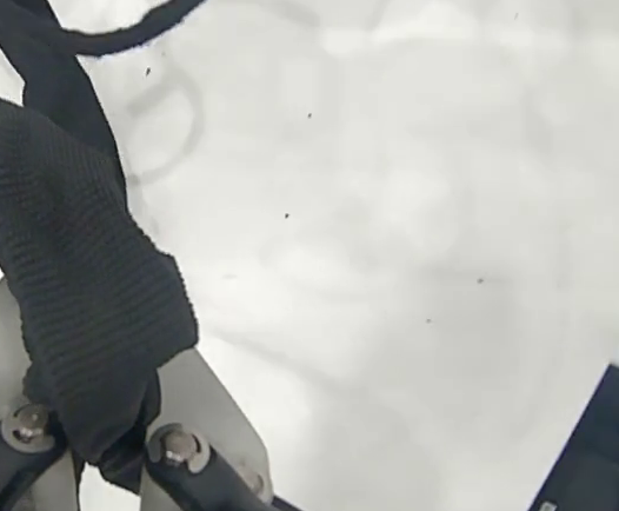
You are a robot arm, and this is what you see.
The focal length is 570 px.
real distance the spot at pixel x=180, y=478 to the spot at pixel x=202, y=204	18 cm
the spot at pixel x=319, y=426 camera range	25 cm
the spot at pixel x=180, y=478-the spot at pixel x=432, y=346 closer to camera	the spot at pixel x=180, y=478
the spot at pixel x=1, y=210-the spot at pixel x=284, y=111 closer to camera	the spot at pixel x=1, y=210
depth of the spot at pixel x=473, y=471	26 cm
